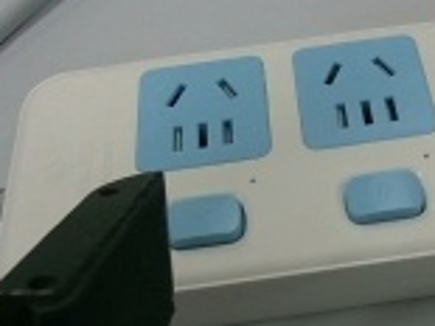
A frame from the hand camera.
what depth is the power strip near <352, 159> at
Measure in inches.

approximately 5.7 in

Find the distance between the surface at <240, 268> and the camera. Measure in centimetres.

approximately 13.8 cm

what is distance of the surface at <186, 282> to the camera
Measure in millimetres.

approximately 139 mm

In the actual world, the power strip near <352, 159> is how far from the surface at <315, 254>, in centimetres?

approximately 2.6 cm

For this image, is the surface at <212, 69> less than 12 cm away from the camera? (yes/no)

no

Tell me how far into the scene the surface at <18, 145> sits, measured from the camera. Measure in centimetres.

approximately 17.2 cm

